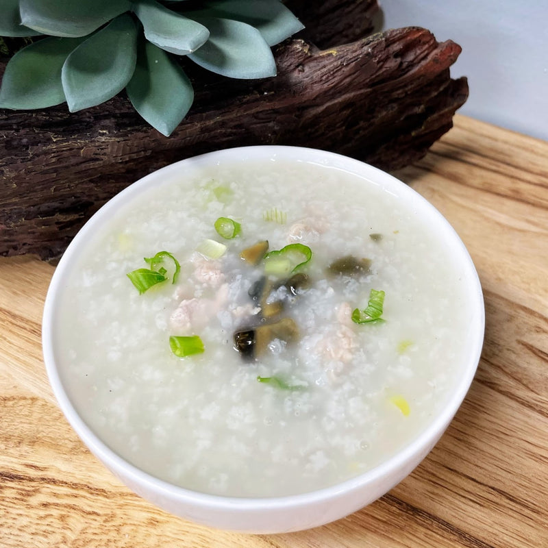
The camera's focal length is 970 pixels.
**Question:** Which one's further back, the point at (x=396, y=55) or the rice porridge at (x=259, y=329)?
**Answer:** point at (x=396, y=55)

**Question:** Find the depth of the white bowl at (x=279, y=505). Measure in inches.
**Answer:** 12.3

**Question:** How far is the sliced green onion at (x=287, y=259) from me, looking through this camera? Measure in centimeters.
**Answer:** 38.6

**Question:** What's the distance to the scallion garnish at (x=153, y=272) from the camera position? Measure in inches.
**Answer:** 14.8

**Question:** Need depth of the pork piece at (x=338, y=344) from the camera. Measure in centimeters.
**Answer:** 35.6

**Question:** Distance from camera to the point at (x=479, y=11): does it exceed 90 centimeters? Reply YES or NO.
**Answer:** NO

